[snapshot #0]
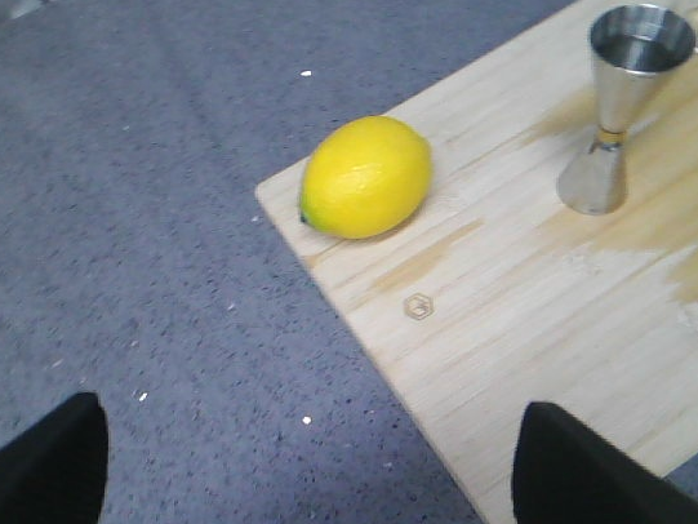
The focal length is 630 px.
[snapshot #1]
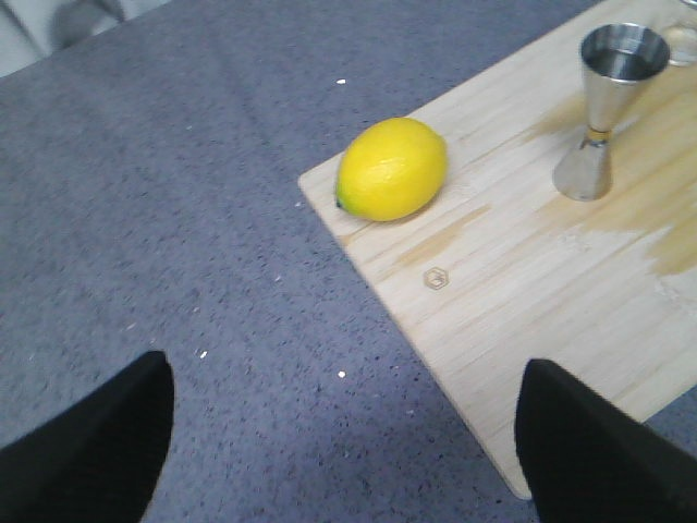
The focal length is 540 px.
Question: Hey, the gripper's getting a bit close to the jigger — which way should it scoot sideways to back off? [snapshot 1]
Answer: left

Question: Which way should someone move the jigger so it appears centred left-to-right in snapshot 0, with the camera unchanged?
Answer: left

